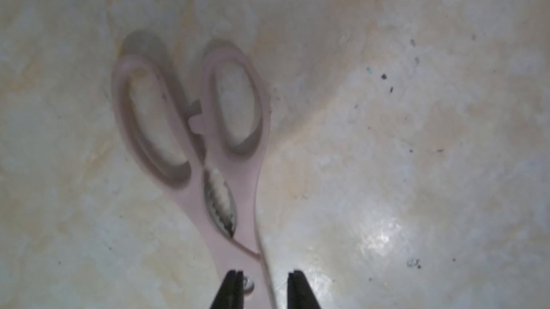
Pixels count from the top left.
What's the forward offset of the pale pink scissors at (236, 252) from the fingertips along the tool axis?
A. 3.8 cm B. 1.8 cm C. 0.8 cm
A
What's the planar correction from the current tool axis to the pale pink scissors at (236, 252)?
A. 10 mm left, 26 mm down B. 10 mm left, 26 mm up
A
